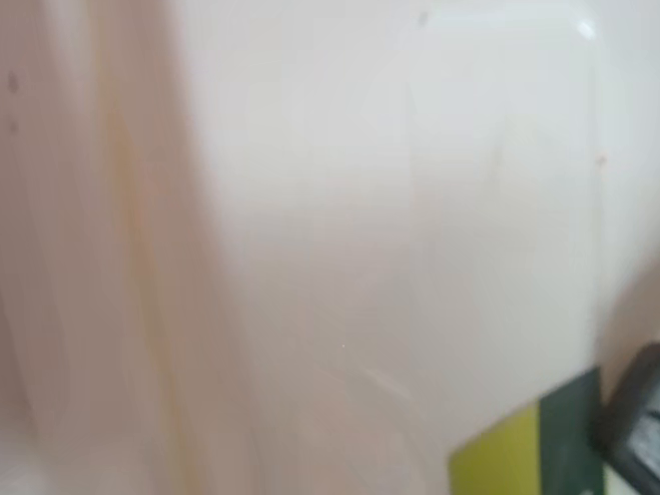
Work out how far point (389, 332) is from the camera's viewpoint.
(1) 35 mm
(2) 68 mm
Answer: (2) 68 mm
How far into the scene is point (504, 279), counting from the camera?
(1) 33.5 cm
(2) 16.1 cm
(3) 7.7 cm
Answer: (3) 7.7 cm
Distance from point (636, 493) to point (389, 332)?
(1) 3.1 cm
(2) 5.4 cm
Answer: (2) 5.4 cm
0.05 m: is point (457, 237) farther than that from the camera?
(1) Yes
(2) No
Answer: (1) Yes
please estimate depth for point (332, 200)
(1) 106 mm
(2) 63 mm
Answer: (2) 63 mm
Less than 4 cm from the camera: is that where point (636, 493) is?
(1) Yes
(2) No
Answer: (2) No
